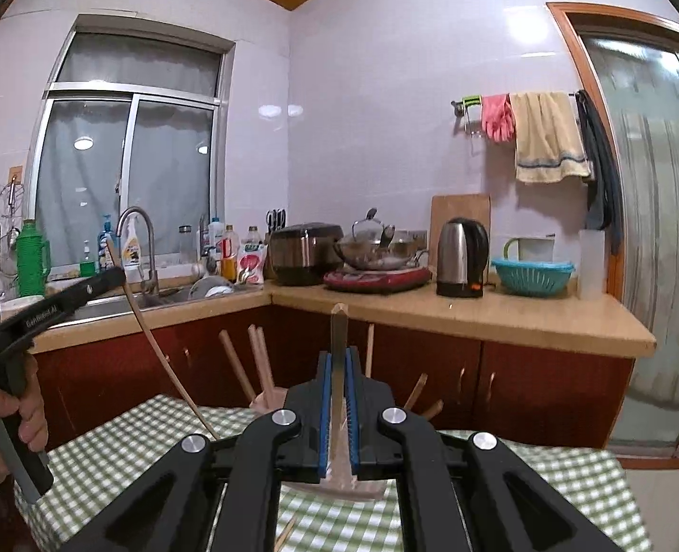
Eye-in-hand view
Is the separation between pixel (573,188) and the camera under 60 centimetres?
No
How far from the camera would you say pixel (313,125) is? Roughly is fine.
159 centimetres
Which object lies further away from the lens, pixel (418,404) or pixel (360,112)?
Pixel (360,112)
